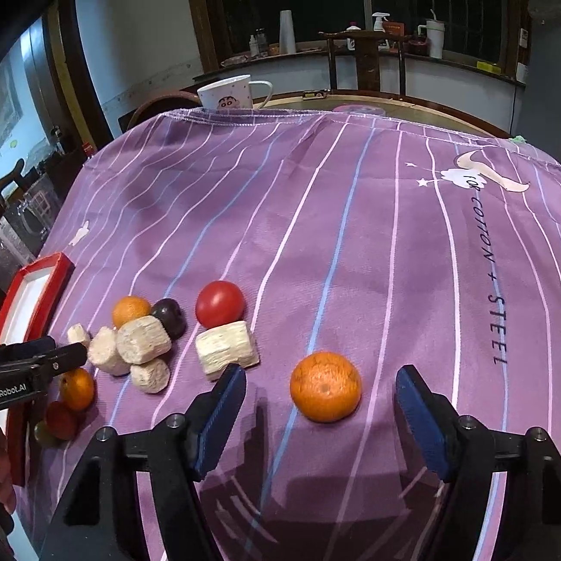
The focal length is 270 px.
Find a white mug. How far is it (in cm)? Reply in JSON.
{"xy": [229, 92], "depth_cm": 33.8}
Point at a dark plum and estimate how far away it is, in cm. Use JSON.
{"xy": [168, 317], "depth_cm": 16.3}
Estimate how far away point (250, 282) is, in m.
0.19
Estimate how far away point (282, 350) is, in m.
0.16
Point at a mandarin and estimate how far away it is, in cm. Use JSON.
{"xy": [326, 386], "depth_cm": 12.2}
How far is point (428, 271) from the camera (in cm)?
18.3
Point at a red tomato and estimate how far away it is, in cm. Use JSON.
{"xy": [220, 303], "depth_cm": 15.6}
